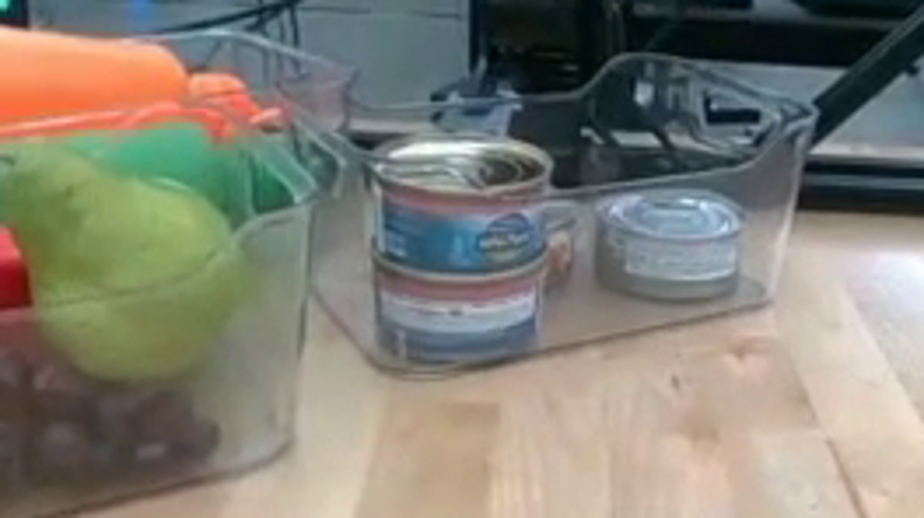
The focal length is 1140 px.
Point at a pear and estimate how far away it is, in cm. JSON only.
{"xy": [138, 250], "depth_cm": 39.2}
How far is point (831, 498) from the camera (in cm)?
43.9
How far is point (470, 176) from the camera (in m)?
0.527
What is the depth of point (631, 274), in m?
0.570
